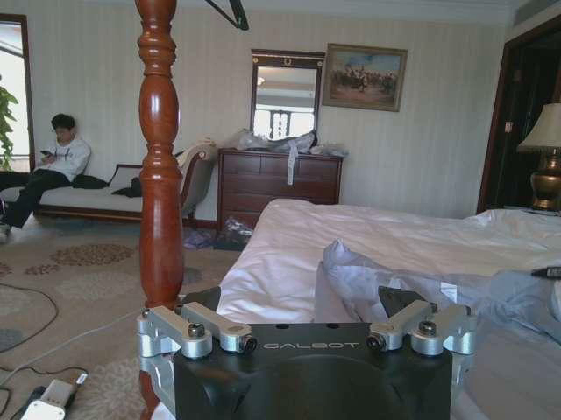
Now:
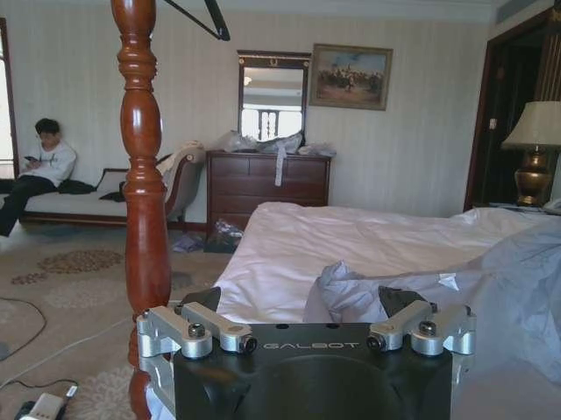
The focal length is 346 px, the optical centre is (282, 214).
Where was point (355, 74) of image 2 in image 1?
[369, 75]
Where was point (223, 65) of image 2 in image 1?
[237, 63]
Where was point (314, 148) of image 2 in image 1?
[325, 148]
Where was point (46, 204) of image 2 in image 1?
[60, 197]
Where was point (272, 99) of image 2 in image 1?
[284, 100]
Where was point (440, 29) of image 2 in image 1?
[456, 30]
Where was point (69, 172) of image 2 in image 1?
[83, 167]
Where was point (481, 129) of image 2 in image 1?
[496, 131]
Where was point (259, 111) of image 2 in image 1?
[271, 112]
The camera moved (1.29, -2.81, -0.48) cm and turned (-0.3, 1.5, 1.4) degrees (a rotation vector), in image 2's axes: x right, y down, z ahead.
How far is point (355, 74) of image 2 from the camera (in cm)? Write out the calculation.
Same point in image 1: (369, 75)
Lens distortion: small
Without the rotation = (369, 75) rotated by (0.3, -1.5, -1.4) degrees = (356, 72)
Parallax in y = 72 − 74 = -2 px, too small to triangulate
Depth by eye ≈ 357.9 cm
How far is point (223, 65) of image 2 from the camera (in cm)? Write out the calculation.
Same point in image 1: (237, 63)
Lens distortion: small
Without the rotation = (237, 63) rotated by (0.3, -1.5, -1.4) degrees = (224, 62)
Parallax in y = 62 − 65 = -3 px, too small to triangulate
Depth by eye ≈ 358.0 cm
